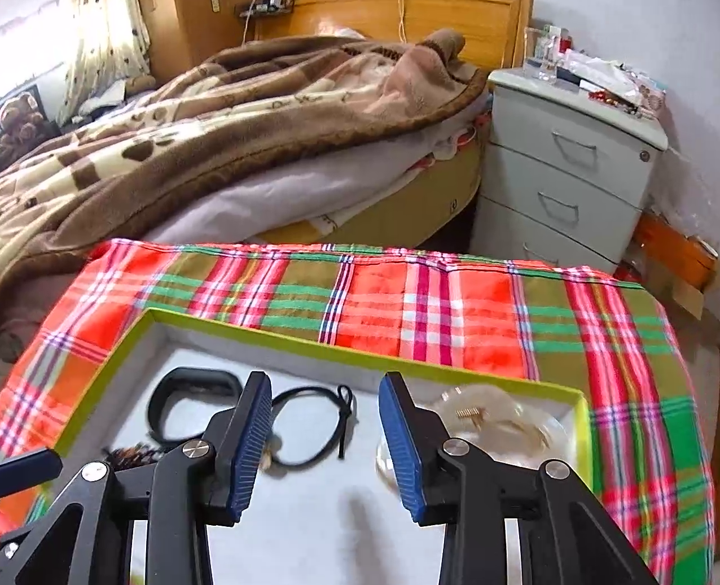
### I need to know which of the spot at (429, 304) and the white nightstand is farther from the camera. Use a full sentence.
Comparing how far the spot at (429, 304) and the white nightstand are from the camera, the farther is the white nightstand.

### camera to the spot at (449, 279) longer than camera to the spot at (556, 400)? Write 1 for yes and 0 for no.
1

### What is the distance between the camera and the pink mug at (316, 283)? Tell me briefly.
I don't see any pink mug in this image.

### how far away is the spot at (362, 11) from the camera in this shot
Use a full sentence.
The spot at (362, 11) has a depth from the camera of 105.0 cm.

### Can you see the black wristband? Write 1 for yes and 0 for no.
1

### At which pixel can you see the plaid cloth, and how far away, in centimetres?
(437, 306), 23.8 cm

